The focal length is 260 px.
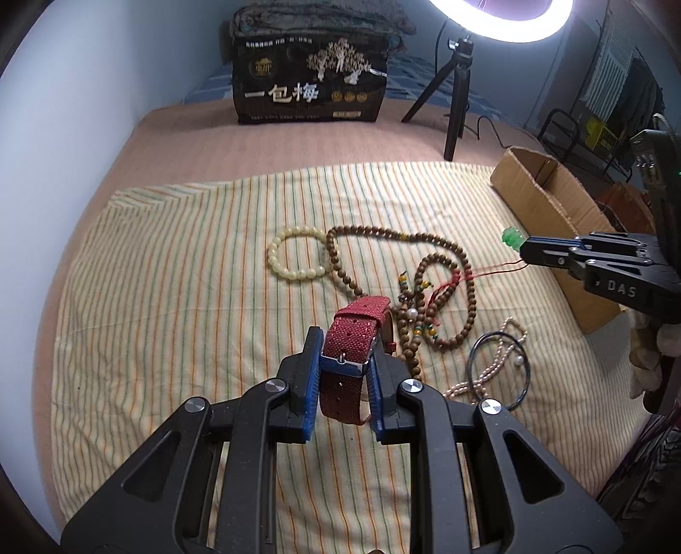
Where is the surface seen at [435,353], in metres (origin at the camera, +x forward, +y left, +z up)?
(0.183, -0.071, -0.064)

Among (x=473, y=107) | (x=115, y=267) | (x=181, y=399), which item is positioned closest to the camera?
(x=181, y=399)

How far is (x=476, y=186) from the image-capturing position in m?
0.315

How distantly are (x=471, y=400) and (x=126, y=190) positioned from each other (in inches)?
16.84

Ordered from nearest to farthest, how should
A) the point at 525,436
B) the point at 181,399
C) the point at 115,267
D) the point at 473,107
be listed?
the point at 525,436
the point at 181,399
the point at 115,267
the point at 473,107

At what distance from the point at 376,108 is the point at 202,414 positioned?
44.7 centimetres

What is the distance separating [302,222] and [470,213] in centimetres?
19.3

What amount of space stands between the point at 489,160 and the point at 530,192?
0.171 metres

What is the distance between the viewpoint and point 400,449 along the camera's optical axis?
143 mm

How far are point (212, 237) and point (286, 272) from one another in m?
0.082

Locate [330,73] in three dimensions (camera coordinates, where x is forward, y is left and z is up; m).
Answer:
(0.315, 0.017, 0.294)

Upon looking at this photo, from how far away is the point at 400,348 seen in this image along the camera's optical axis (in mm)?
183

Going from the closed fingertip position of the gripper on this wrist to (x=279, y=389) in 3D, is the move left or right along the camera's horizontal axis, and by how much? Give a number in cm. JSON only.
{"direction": "left", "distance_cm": 1.9}

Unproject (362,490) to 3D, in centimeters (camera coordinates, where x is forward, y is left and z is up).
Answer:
(12.5, -1.4, -14.4)

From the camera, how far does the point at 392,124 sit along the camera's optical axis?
40.3 centimetres

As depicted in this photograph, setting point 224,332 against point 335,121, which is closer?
point 224,332

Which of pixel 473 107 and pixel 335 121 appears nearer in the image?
pixel 335 121

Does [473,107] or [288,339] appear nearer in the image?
[288,339]

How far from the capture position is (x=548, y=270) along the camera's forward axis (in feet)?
0.799

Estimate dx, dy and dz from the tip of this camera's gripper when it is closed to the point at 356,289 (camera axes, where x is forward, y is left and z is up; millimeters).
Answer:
(69, -11, 19)

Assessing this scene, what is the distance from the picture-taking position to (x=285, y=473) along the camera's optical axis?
12.6cm

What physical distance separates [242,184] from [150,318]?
16.6cm

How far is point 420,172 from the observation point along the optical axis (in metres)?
0.311

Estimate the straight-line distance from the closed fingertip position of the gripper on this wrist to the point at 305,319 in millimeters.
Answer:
63

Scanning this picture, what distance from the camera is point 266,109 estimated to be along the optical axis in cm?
33.9

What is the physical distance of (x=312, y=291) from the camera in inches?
7.93

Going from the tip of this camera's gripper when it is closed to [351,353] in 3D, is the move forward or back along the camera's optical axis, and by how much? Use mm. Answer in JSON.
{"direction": "back", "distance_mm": 31}
